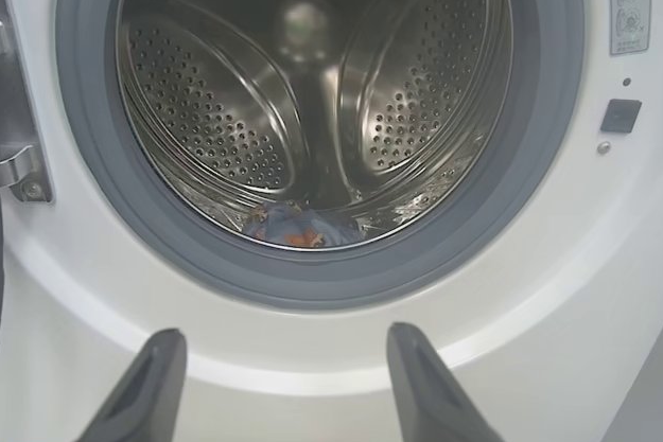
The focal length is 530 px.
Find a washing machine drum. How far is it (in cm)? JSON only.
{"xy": [346, 22], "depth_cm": 61.8}
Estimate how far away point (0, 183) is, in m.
0.321
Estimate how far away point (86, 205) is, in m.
0.370
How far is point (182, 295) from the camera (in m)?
0.413
